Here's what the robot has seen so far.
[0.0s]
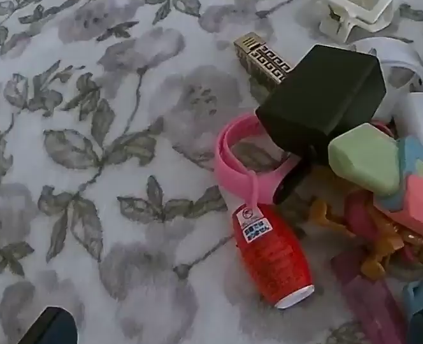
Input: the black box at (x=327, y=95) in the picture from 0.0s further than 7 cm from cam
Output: Yes
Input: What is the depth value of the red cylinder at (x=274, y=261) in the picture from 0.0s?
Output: 17.3 cm or so.
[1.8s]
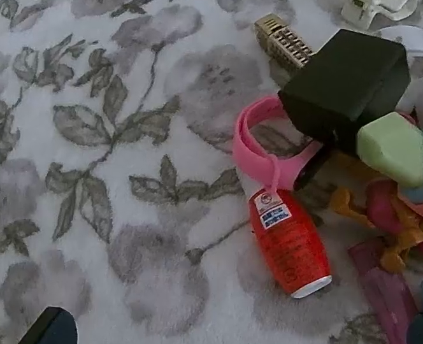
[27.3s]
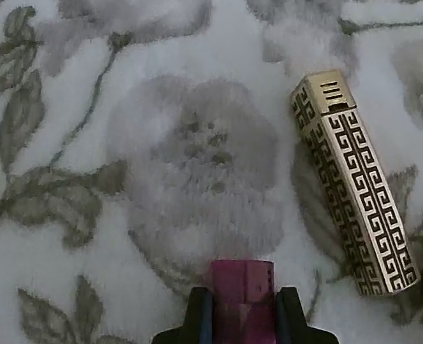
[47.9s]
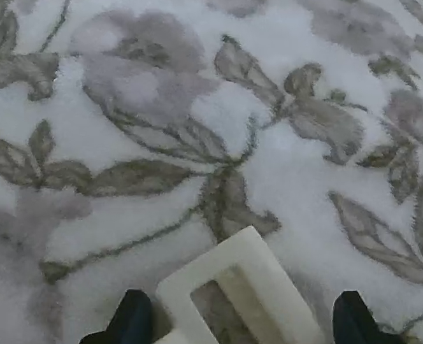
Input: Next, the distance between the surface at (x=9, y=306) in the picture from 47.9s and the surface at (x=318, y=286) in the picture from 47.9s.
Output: 11.0 cm
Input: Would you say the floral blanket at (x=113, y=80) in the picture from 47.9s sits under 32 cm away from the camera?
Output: Yes
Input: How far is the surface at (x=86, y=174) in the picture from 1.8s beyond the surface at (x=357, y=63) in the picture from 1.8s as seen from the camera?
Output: Approximately 5.2 cm.
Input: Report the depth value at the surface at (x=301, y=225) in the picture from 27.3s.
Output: 13.3 cm.
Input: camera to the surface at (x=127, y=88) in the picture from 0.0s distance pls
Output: The camera is 26.8 cm from the surface at (x=127, y=88) in the picture from 0.0s.
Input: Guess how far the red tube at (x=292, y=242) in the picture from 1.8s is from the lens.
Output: About 15.2 cm from the camera.
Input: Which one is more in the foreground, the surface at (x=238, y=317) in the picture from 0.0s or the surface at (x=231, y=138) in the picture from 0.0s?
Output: Pretty sure it's the surface at (x=238, y=317) in the picture from 0.0s.
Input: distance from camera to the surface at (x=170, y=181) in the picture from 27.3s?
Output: About 13.2 cm from the camera.
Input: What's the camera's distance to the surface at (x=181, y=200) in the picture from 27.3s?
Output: Depth: 13.0 cm.
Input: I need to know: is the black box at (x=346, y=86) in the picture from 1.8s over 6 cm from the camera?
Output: Yes
